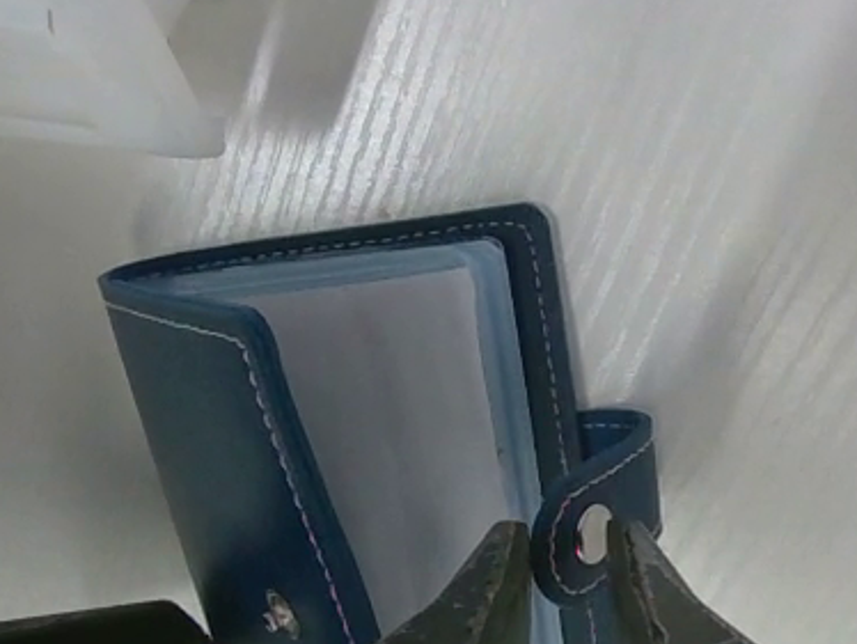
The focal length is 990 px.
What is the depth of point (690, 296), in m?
0.182
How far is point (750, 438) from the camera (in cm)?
19.0
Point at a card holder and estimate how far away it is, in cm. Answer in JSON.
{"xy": [347, 358], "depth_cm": 15.4}
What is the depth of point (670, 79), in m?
0.170
